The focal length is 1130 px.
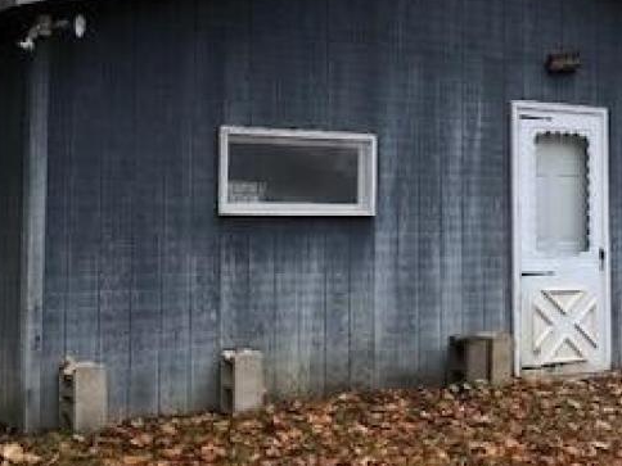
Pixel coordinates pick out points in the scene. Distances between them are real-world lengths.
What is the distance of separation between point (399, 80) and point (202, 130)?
1683 millimetres

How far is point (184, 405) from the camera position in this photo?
7.33 meters

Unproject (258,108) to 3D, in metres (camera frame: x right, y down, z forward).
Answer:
(-0.35, -0.85, 7.60)

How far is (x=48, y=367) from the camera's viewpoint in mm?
6836

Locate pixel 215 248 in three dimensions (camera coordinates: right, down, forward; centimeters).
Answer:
(-62, 10, 744)

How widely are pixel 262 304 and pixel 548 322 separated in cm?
260

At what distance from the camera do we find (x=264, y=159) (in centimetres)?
768

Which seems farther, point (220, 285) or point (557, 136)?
point (557, 136)

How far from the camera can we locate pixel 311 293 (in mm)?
7848

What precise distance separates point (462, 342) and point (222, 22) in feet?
9.80

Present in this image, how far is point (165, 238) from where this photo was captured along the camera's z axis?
7.25 meters

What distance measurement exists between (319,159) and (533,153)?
6.67 ft

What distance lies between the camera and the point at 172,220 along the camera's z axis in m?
7.28

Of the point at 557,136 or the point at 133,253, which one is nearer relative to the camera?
the point at 133,253

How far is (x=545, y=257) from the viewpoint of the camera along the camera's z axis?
9.04 metres

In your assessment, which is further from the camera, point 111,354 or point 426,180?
point 426,180

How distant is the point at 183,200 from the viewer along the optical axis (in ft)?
24.0

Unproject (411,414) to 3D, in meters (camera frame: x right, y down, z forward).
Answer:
(0.67, 1.19, 7.53)

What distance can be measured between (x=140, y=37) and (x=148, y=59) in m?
0.15

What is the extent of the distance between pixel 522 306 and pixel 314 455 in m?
2.99

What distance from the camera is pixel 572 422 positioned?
740 centimetres
